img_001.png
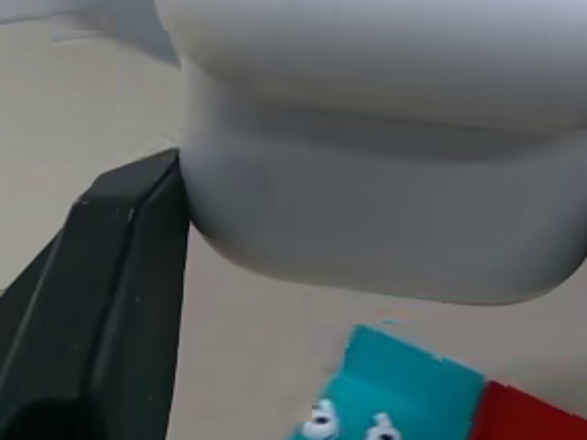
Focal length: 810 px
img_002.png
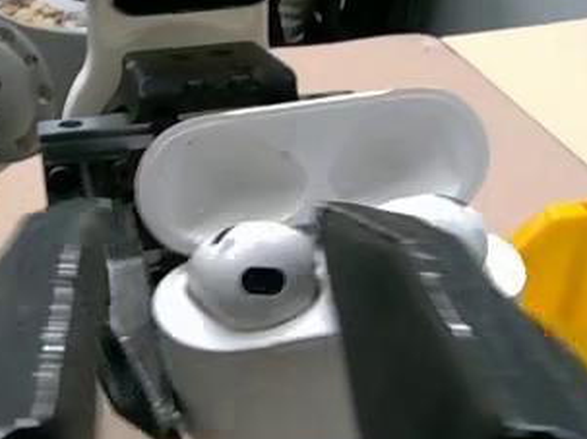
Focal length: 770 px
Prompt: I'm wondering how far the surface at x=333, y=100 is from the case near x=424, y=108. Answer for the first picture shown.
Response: 9 millimeters

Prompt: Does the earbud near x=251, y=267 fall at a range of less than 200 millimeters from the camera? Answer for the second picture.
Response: yes

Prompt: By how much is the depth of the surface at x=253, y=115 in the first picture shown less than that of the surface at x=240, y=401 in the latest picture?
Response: 31 millimeters

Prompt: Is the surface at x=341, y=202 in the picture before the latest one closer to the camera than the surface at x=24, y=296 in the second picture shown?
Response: no

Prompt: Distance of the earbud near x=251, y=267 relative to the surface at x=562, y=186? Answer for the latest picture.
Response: 430 millimeters

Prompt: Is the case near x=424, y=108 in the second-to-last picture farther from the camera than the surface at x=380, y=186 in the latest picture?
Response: no

